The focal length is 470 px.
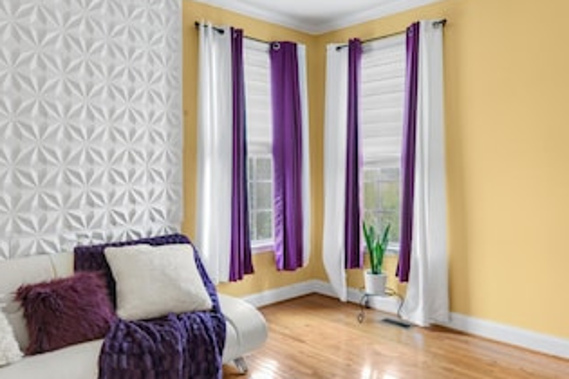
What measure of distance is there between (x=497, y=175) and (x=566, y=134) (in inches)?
21.7

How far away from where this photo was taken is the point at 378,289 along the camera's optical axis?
13.4 feet

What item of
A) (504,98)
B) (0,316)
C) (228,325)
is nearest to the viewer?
(0,316)

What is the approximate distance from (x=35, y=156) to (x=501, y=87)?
11.1 feet

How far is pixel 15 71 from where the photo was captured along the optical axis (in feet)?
9.68

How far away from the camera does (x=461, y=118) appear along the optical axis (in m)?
3.80

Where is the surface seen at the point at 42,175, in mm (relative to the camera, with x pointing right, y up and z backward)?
(-1608, 95, -3082)

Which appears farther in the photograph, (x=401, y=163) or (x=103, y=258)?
(x=401, y=163)

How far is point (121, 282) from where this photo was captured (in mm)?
2942

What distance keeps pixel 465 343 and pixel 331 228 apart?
1624 mm

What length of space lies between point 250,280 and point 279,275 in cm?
38

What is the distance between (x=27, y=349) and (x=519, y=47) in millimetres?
3773

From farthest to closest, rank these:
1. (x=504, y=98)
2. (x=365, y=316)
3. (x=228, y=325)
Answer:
1. (x=365, y=316)
2. (x=504, y=98)
3. (x=228, y=325)

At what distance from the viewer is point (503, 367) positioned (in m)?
3.18

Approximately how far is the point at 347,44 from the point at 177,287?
9.21ft

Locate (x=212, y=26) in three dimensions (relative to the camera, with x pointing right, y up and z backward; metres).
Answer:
(-0.62, 1.40, -3.93)

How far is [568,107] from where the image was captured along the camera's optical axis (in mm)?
3236

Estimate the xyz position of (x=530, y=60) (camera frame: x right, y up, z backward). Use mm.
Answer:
(1792, 948, -3400)

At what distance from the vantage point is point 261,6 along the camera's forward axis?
168 inches

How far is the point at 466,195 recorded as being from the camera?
12.5ft

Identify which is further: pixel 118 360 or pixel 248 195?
pixel 248 195

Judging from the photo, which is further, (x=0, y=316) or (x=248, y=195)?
(x=248, y=195)

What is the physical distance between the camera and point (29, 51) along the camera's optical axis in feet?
9.87
